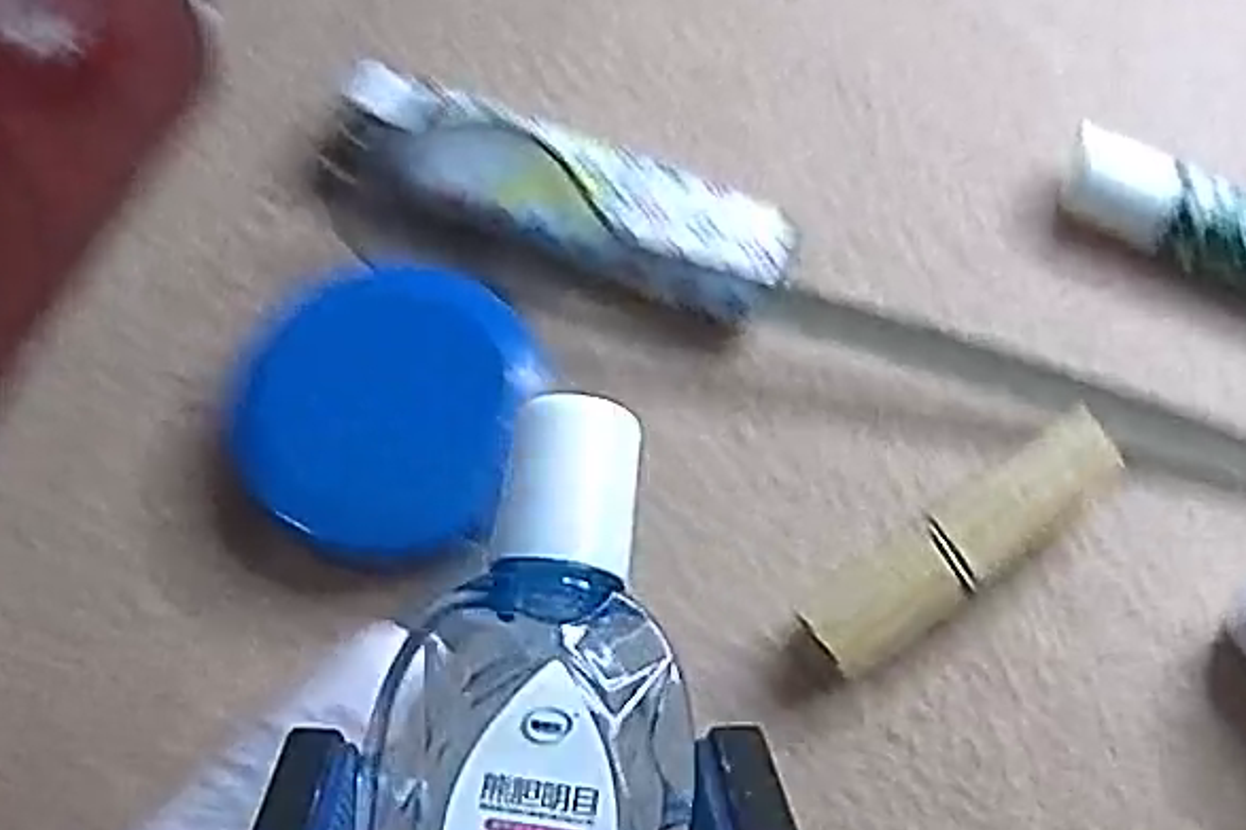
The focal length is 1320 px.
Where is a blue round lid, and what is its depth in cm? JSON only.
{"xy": [378, 387], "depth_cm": 20.5}
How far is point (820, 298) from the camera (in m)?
0.211
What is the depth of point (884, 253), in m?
0.227
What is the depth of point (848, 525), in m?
0.206
